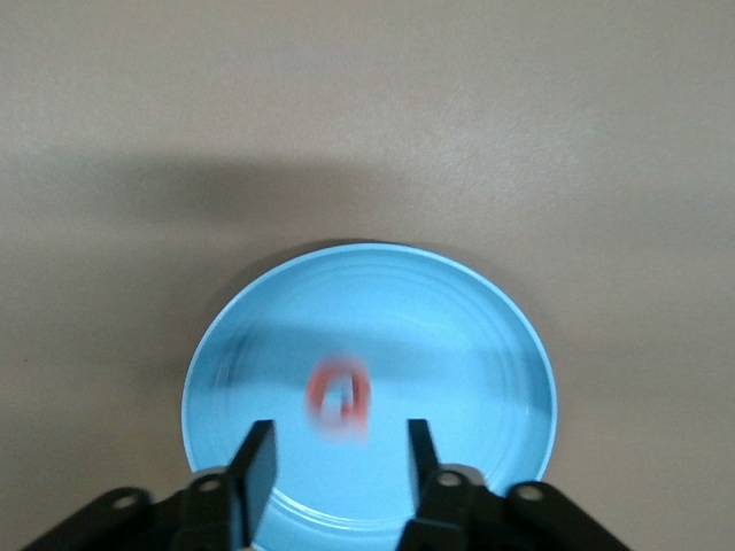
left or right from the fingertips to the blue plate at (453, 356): right
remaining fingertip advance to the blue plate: 0.08m
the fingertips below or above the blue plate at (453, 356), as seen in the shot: below
